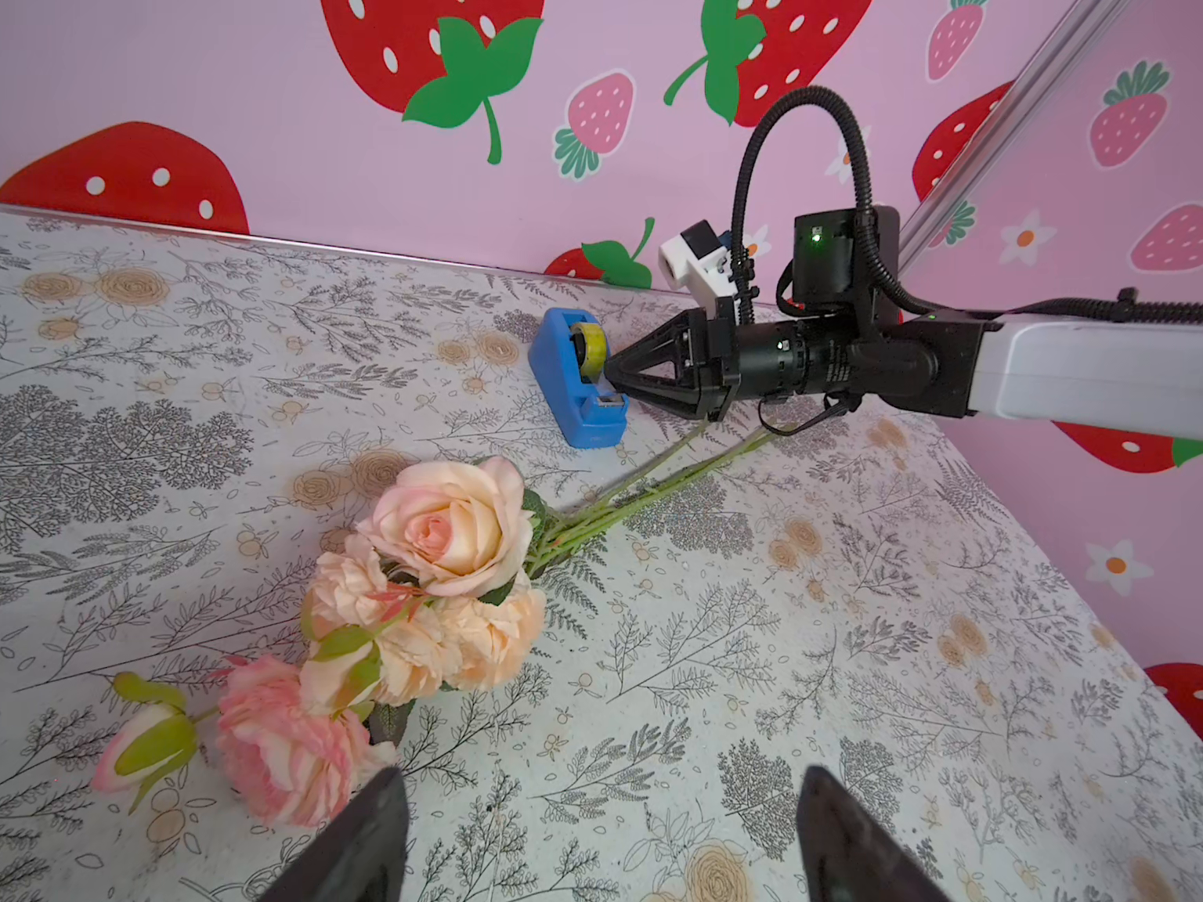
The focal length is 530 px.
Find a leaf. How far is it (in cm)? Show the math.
Pixel: (442, 106)
Edge pixels: (413, 96), (477, 107)
Apparent size = sqrt((477 - 413)^2 + (107 - 96)^2) = 65 px
Physical size: about 5.0 cm
Distance from the camera = focal length * physical size / apparent size = 530 * 5.0 / 65 = 40.8 cm
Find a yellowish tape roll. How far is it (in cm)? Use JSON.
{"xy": [589, 330], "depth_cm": 43.6}
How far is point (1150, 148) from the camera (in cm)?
57.5
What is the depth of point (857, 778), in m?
0.35
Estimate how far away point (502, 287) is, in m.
0.52
